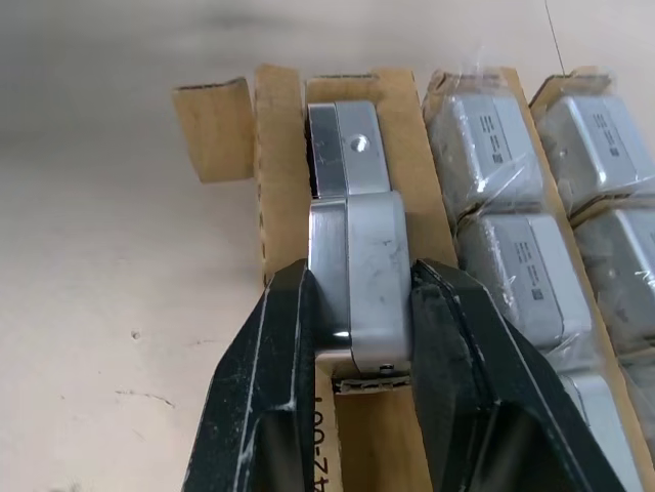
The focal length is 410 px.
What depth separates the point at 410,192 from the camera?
0.414ft

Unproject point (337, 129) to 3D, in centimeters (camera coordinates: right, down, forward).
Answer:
(0.5, -3.5, 12.7)

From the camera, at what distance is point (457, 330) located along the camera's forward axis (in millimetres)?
66

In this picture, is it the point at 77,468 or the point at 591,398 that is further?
the point at 77,468

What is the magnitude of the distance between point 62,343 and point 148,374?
33mm

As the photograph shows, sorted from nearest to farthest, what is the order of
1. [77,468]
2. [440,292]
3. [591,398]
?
1. [440,292]
2. [591,398]
3. [77,468]

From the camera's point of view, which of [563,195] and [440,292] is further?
[563,195]

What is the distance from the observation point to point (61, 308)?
145mm

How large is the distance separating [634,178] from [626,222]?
0.017m

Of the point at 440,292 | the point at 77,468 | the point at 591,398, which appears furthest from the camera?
the point at 77,468

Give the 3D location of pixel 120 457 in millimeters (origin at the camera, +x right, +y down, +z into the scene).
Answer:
(-65, 70, 128)

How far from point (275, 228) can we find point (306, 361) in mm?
62

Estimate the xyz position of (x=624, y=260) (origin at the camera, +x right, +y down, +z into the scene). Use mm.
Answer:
(92, 6, 121)

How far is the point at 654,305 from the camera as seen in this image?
11.4 cm

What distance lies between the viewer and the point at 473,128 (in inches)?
5.04

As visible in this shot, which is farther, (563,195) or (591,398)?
(563,195)

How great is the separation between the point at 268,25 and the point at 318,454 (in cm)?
19.5

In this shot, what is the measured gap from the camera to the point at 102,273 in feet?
0.493

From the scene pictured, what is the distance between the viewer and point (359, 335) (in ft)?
0.265

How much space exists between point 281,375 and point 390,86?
11.7 centimetres

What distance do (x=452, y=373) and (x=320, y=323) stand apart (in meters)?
0.030

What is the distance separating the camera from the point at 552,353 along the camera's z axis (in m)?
0.105

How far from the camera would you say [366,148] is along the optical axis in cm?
12.5
